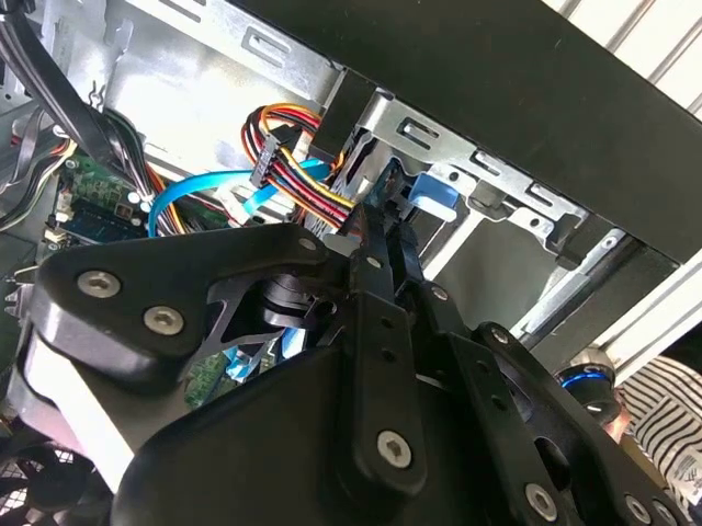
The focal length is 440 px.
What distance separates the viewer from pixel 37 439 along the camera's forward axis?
34.1 centimetres

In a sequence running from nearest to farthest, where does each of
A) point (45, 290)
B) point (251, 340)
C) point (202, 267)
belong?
point (45, 290)
point (202, 267)
point (251, 340)

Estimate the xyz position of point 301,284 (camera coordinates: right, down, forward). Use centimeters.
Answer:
(-1.2, 0.6, 10.6)

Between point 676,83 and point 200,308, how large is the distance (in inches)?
13.63

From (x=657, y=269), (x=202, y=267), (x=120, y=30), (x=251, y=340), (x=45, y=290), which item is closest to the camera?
(x=45, y=290)

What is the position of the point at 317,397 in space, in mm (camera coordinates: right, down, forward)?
(-5, 23, 75)

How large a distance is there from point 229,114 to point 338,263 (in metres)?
0.209

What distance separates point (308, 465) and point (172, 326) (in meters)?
0.031

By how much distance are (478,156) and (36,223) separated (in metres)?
0.326

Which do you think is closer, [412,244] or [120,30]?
[412,244]

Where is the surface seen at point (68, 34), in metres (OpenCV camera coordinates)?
(-0.130, -0.105, 0.199)

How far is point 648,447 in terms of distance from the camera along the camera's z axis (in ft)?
2.140

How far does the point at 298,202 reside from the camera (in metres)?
0.157

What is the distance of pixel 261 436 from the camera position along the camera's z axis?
0.063 m

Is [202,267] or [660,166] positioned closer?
[202,267]

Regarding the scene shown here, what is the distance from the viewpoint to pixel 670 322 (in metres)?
0.404

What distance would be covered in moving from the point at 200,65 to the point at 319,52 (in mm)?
196

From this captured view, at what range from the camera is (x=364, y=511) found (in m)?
0.060

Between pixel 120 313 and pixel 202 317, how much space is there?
1.3 cm

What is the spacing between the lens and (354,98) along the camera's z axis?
0.385 ft

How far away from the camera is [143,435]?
0.206 ft

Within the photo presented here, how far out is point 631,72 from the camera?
0.112 m

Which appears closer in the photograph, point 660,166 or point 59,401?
point 59,401
